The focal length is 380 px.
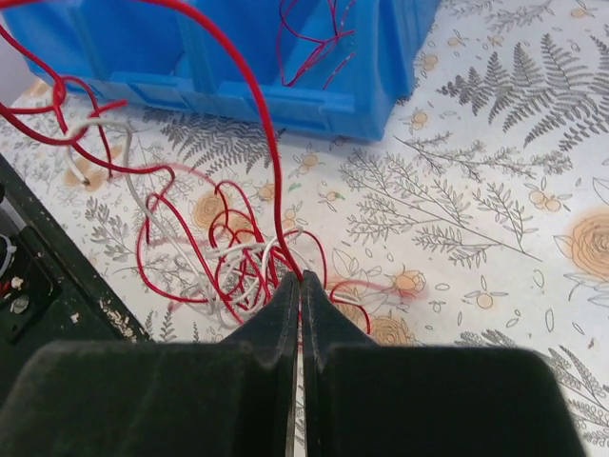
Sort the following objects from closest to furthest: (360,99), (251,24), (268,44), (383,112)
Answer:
(360,99) → (383,112) → (251,24) → (268,44)

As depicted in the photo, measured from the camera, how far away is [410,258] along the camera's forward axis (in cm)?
25.4

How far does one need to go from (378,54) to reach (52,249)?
38.4cm

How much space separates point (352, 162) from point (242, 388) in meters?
0.279

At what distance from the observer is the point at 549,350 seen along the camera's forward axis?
0.675 ft

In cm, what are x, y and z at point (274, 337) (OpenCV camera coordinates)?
(-0.7, 2.3, 8.3)

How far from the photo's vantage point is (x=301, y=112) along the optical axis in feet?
0.931

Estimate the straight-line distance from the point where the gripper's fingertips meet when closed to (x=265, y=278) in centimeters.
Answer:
13.5

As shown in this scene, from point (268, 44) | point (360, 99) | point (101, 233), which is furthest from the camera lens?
point (101, 233)

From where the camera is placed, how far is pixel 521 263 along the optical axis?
22.8cm

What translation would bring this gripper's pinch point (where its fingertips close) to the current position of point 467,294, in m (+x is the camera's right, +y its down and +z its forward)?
(0.103, 0.020, 0.083)

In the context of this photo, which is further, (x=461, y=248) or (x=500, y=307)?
(x=461, y=248)

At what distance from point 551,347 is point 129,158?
0.413 m

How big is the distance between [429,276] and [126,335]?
0.845 feet

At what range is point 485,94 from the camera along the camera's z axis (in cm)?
28.2

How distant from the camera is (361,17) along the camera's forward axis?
214 millimetres

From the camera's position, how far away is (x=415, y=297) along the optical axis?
0.797ft

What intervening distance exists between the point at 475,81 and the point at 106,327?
37.6cm

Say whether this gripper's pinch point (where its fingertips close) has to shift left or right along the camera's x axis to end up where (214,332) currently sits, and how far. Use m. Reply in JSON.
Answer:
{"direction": "left", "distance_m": 0.068}

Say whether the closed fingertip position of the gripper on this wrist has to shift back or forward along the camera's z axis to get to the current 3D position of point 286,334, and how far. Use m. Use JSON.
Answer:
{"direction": "back", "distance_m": 0.064}

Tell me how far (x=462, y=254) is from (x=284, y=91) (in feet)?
0.566

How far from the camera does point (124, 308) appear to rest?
0.334 metres

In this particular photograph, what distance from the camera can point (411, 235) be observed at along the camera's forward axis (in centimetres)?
26.0

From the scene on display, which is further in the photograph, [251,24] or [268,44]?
[268,44]

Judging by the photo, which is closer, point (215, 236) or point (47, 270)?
point (215, 236)

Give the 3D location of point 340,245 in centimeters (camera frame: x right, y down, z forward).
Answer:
(2.6, 0.9, 27.7)

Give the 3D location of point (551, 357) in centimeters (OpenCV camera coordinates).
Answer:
(13.6, 6.9, 20.4)
